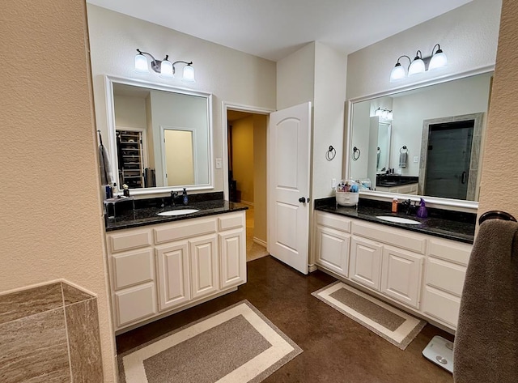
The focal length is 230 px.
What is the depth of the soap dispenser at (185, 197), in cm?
247.6
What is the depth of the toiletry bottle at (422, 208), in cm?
223.5
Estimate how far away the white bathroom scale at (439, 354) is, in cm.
164.4
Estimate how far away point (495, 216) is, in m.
0.608
